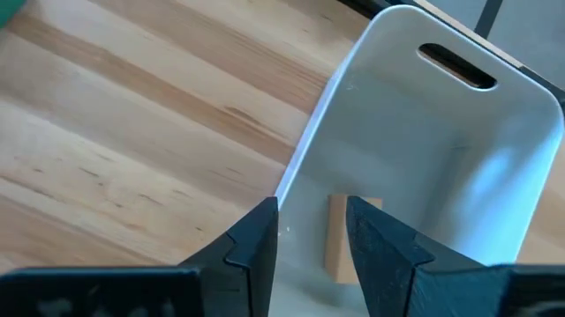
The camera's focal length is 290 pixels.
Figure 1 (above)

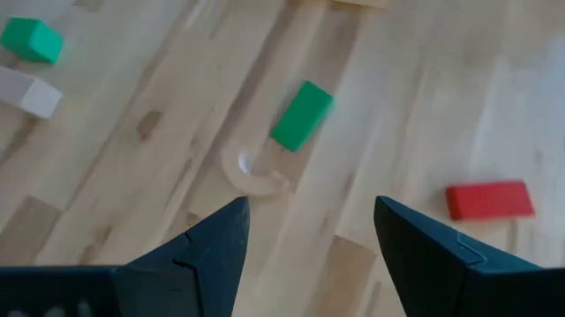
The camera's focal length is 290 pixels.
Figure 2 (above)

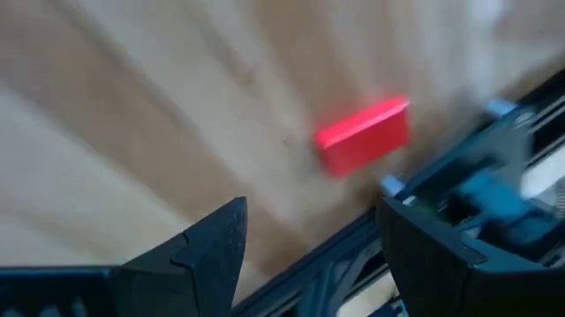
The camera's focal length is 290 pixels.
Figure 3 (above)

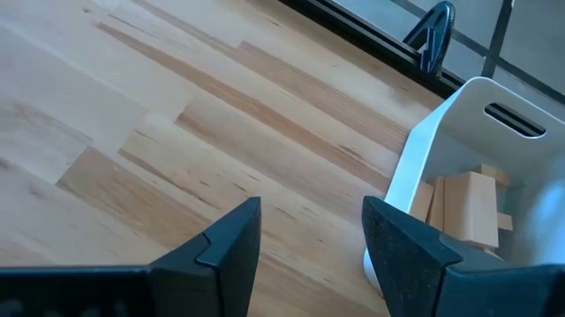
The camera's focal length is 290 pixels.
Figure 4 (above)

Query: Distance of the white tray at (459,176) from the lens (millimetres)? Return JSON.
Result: {"result_mm": 271}
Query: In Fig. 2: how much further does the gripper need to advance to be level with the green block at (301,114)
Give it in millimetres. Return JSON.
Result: {"result_mm": 161}
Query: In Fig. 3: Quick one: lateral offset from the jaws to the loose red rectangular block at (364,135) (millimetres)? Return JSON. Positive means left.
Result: {"left_mm": -37}
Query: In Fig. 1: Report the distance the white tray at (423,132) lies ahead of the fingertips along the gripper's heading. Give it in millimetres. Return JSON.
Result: {"result_mm": 143}
